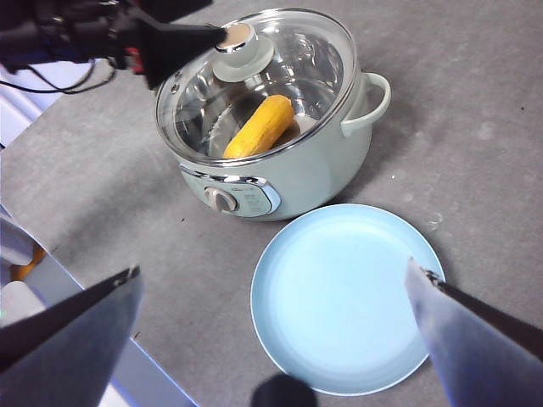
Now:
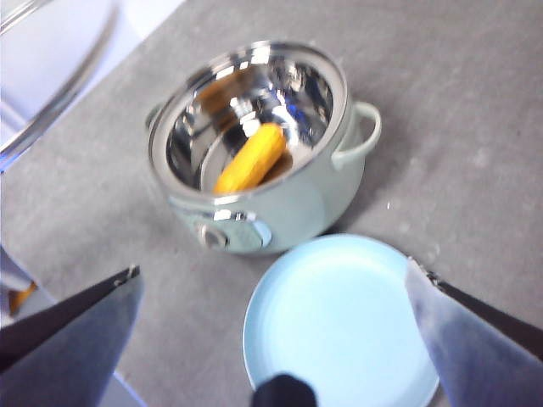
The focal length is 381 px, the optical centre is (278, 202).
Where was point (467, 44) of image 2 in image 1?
[473, 22]
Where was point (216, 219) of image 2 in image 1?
[227, 182]
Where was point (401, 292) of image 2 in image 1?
[404, 257]
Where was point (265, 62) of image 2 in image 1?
[276, 31]
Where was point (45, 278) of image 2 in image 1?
[53, 244]
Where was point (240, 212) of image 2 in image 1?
[250, 177]
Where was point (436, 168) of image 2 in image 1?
[441, 141]
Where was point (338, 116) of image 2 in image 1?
[349, 81]
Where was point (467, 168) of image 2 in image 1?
[470, 141]
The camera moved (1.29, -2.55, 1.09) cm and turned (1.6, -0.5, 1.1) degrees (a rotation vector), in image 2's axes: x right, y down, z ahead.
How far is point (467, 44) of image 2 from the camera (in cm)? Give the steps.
Same point in image 1: (473, 22)
Lens distortion: small
With the camera's turn undone = (473, 22) rotated by (-1.6, 0.5, -1.1) degrees = (471, 30)
Shift in y = 30 − 44 = -14 px
Pixels from centre = 30 − 202 = -172 px
Depth = (focal length × move down − pixels from centre × move ahead) / shift = (381 × (-2.55) − (-172) × 1.09) / (-14) = (-971.55 − (-187.48)) / (-14) = -784.07 / (-14) = 56.0 cm
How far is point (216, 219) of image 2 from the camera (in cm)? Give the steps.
Same point in image 1: (227, 182)
Lens distortion: small
With the camera's turn undone = (227, 182) rotated by (-1.6, 0.5, -1.1) degrees = (230, 194)
Shift in y = 194 − 219 = -25 px
Pixels from centre = 194 − 202 = -8 px
Depth = (focal length × move down − pixels from centre × move ahead) / shift = (381 × (-2.55) − (-8) × 1.09) / (-25) = (-971.55 − (-8.72)) / (-25) = -962.83 / (-25) = 38.5 cm
